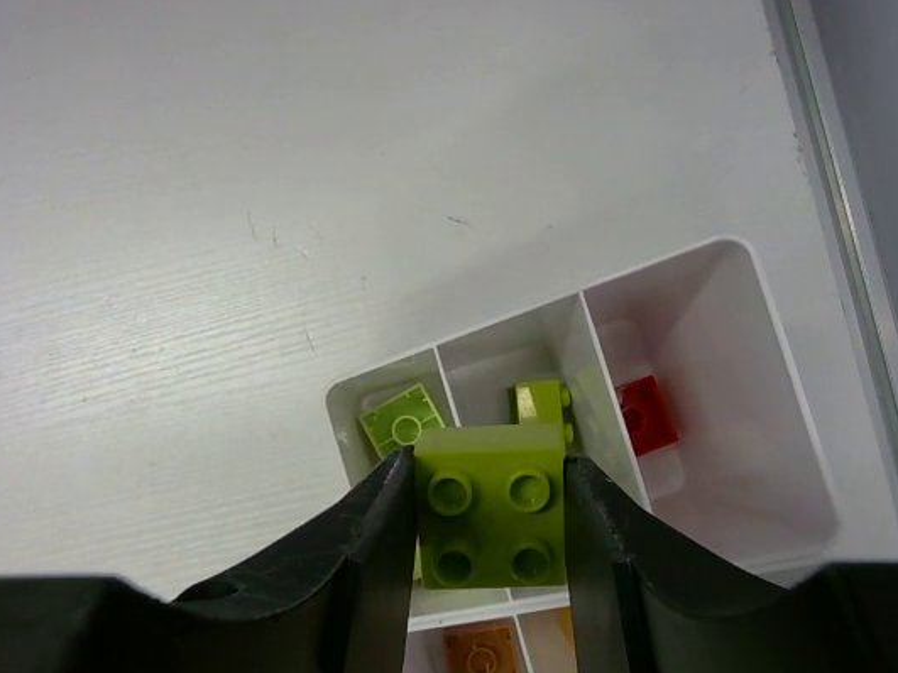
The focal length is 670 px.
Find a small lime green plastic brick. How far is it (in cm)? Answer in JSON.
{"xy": [489, 482], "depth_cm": 13.7}
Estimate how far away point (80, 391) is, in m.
0.316
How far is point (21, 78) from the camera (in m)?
0.325
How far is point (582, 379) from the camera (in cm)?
25.1
